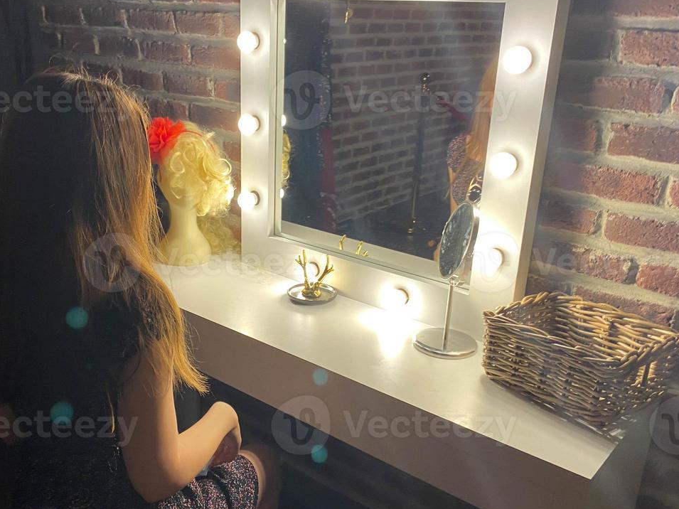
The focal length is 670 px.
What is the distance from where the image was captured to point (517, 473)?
1060mm

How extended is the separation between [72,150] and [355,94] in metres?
0.72

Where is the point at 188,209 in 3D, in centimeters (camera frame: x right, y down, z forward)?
(-38, -11, 170)

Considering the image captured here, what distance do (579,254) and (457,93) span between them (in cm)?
39

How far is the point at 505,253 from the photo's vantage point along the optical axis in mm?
1344

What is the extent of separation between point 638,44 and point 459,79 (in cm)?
31

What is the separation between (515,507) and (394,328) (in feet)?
1.59

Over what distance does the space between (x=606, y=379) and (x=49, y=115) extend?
0.93 meters

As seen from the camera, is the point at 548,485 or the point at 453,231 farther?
the point at 453,231

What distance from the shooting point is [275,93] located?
165cm

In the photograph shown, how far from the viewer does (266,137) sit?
167cm

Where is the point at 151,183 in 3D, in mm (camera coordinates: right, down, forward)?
(-320, -121, 1133)

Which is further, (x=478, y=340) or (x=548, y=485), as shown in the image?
(x=478, y=340)

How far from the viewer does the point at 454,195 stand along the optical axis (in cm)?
142

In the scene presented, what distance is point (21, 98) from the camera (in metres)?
1.11

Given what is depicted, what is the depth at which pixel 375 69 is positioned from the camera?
1.48 m

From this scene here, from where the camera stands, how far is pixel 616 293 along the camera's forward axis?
1291mm

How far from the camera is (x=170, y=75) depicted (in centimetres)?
189

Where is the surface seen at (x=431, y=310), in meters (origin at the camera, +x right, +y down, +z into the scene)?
(0.20, 0.12, 1.48)

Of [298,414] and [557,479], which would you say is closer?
[557,479]

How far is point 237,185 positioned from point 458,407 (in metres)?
0.93
